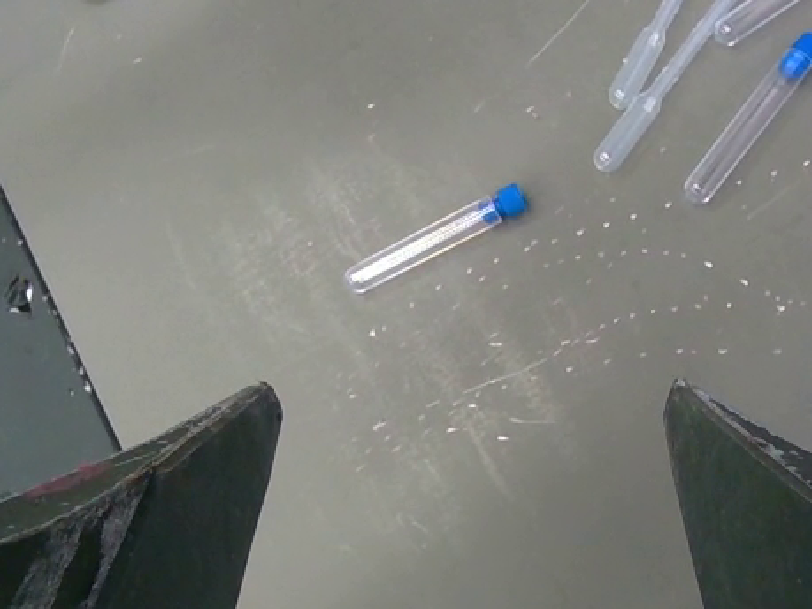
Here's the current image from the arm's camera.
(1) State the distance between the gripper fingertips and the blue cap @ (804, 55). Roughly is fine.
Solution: About 9 in from the blue cap @ (804, 55).
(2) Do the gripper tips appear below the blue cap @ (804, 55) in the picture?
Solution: Yes.
